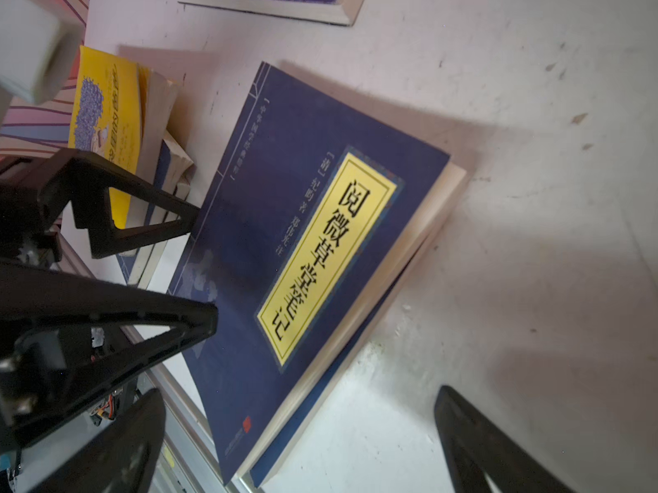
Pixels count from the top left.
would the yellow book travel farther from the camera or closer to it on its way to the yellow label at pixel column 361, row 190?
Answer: Closer.
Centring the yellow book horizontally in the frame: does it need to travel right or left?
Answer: Right.
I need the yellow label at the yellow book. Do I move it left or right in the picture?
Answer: Left.
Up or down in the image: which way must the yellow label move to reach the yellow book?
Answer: Up.
